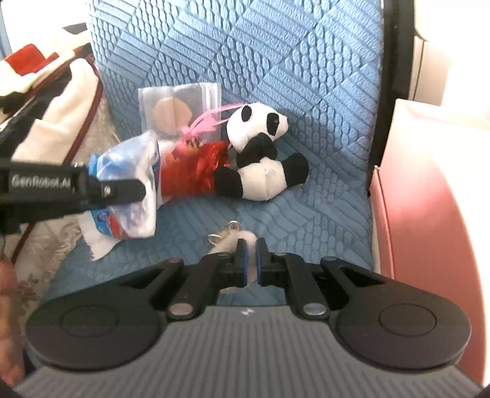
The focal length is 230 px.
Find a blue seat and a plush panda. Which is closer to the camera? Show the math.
Blue seat: at (307, 58), depth ≈ 18.9 cm
Plush panda: at (261, 177), depth ≈ 23.0 cm
Comparison: 18.9 < 23.0
Answer: blue seat
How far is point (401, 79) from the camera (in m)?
0.162
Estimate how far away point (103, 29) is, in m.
0.194
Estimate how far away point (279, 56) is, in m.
0.196
